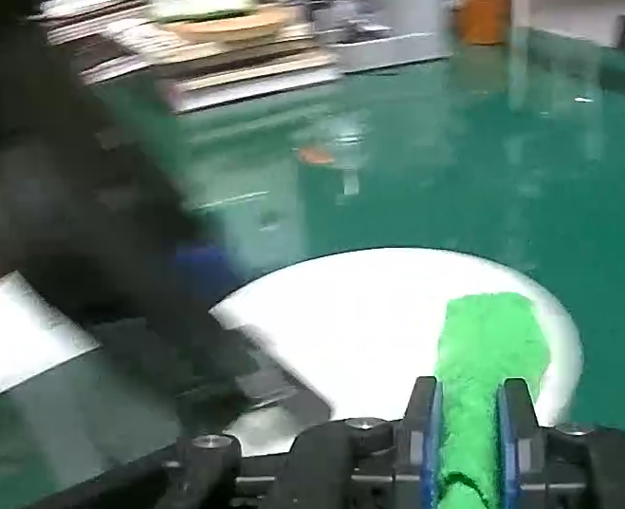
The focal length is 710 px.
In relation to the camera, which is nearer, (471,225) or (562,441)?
(562,441)

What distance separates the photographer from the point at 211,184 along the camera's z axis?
46.2 cm

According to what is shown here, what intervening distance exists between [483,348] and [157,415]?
0.159 metres

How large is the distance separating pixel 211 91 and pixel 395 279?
41.0 centimetres

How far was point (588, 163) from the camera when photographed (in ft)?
1.423

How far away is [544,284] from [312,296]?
0.129 metres

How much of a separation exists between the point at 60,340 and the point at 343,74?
418mm

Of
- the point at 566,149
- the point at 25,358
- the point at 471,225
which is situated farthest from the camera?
the point at 566,149

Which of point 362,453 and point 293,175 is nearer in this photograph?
point 362,453

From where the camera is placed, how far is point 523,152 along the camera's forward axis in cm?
45.6

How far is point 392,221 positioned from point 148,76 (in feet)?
1.434

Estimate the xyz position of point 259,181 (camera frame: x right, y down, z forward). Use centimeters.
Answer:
(-3.5, -4.6, 45.9)

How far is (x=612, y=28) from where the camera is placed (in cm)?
190.5

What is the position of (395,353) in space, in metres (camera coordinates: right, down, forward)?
(0.029, 0.035, 0.247)

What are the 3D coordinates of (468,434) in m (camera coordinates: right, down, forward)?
(0.029, 0.035, 0.130)

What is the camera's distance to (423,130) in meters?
0.511

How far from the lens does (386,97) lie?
23.03 inches

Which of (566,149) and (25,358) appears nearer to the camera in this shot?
(25,358)

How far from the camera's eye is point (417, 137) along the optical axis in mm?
497

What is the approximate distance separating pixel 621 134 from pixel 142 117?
39.9 cm

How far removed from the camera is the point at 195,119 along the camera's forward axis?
0.591 meters

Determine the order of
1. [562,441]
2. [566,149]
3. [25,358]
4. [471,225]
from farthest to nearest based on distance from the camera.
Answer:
[566,149]
[471,225]
[25,358]
[562,441]

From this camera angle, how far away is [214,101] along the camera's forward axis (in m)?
0.611
